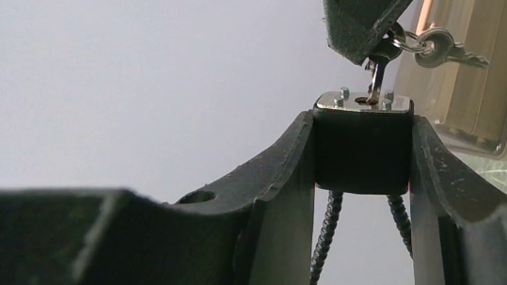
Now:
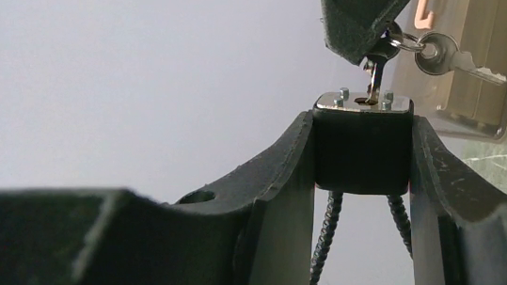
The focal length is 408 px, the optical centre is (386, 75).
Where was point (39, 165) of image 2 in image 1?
[32, 167]
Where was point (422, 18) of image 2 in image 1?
[424, 28]
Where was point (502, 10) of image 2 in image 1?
[505, 24]
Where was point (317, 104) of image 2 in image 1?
on the gripper
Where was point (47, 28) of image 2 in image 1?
[46, 29]
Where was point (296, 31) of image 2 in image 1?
[297, 38]
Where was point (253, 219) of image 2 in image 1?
on the gripper
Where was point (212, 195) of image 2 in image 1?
on the gripper
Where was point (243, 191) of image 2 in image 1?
on the gripper
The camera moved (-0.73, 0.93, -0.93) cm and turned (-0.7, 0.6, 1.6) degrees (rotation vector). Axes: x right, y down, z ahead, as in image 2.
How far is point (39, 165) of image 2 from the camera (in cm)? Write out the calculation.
Match in image 1: (32, 167)
Lens distortion: too large to triangulate
Estimated depth: about 57.0 cm
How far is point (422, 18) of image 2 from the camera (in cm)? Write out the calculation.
Match in image 1: (424, 28)
Lens distortion: small
Corrected for the turn = (424, 28) rotated by (0.7, -0.6, -1.6) degrees = (418, 22)
Disparity in x = 418 - 422 = -4 px, too small to triangulate
Estimated depth: about 64.7 cm
